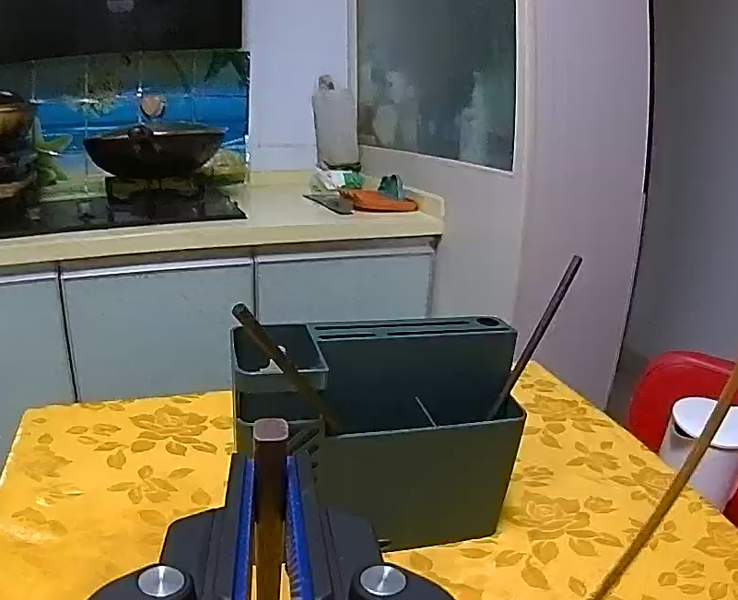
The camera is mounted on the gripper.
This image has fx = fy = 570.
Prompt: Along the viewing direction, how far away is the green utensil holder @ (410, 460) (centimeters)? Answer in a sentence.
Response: As far as I can tell, the green utensil holder @ (410, 460) is 38.1 cm from the camera.

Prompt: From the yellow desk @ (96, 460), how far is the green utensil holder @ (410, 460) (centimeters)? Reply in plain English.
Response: Straight-line distance, the yellow desk @ (96, 460) to the green utensil holder @ (410, 460): 30.7 cm.

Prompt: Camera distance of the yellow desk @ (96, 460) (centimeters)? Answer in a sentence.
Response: The camera is separated from the yellow desk @ (96, 460) by 48.1 cm.

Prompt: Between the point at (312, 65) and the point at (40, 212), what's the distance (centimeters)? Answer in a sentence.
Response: The point at (312, 65) and the point at (40, 212) sit about 86.0 cm from each other.

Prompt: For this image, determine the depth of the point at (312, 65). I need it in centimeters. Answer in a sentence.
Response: The picture puts the point at (312, 65) at a depth of 151.8 cm.

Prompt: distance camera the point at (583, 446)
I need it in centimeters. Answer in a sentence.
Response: The point at (583, 446) has a depth from the camera of 56.9 cm.

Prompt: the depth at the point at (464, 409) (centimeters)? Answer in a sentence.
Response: The depth of the point at (464, 409) is 43.4 cm.

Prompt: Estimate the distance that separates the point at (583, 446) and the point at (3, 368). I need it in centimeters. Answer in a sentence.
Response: The distance from the point at (583, 446) to the point at (3, 368) is 98.1 cm.

